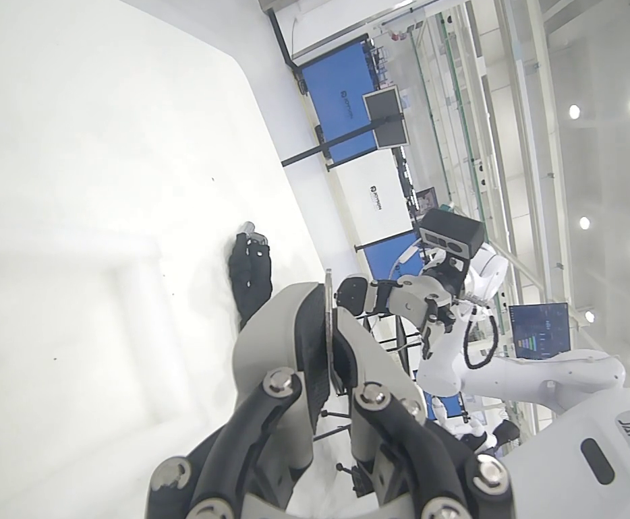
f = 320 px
Figure out whether pixel (x=243, y=149) or pixel (x=299, y=388) is nearer the camera.
Going with pixel (x=299, y=388).

How much farther into the scene does pixel (x=436, y=171) lie than pixel (x=560, y=83)?
Depth difference is 1.222 meters.

Is it more than 11 meters from the camera to pixel (x=571, y=220)? Return a boolean.
false

